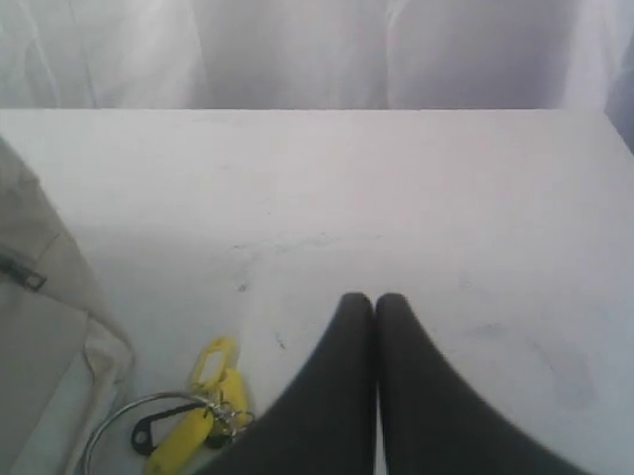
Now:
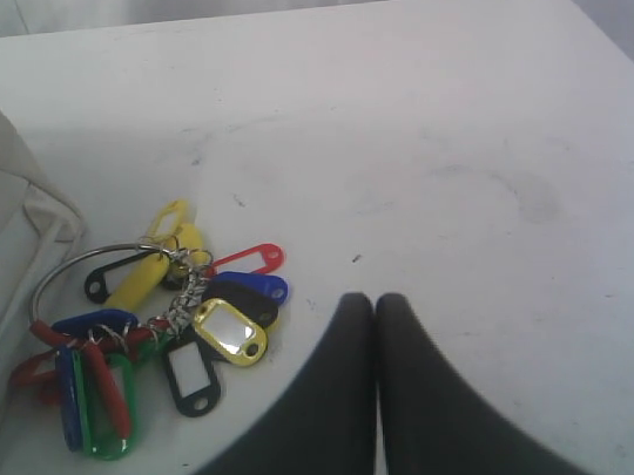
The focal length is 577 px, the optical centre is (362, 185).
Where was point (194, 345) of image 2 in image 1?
out of view
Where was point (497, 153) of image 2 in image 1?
[536, 317]
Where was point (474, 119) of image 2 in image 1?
[516, 270]
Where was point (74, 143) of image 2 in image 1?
[129, 250]
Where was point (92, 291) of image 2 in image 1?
[138, 441]
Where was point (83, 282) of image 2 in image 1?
[131, 430]
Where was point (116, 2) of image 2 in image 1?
[178, 83]
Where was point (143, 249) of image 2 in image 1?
[190, 399]
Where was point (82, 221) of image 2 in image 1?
[133, 350]
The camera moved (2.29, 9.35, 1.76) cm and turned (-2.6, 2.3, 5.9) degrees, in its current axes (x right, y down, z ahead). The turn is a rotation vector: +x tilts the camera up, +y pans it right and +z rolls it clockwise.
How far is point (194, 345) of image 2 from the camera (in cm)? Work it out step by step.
Same point in image 1: out of view, so can't triangulate
Depth by eye ≈ 30.5 cm
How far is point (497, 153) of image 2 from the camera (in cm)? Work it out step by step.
Same point in image 1: (536, 317)
Lens distortion: small
Corrected for the turn = (536, 317) rotated by (2.6, -2.3, -5.9) degrees = (521, 271)
Shift in y = 271 − 153 = 118 px
Pixels from centre = 271 − 185 = 86 px
Depth = (focal length × move down − pixels from centre × move ahead) ÷ shift = (577 × 9.35 − 86 × 1.76) ÷ 118 = (5394.95 − 151.36) ÷ 118 = 5243.59 ÷ 118 = 44.4 cm
